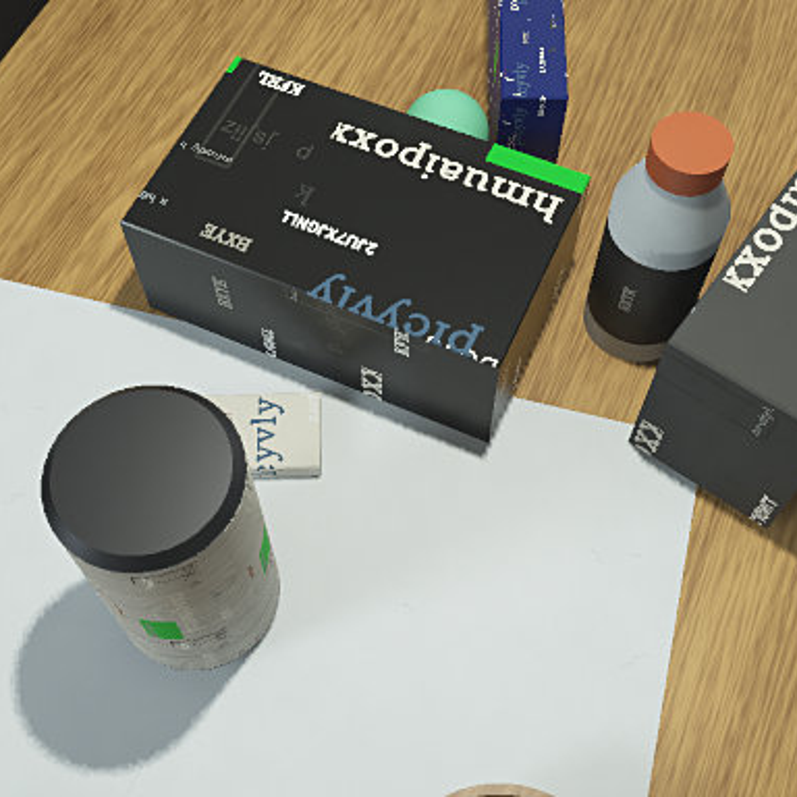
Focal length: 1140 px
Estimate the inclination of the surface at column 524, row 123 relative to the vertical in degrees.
0 deg
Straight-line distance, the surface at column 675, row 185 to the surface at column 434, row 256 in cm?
10 cm
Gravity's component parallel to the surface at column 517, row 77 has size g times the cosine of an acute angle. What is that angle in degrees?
90 deg
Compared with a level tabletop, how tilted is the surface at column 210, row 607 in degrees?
90 deg
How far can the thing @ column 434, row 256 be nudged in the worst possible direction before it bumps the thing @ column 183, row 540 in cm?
8 cm
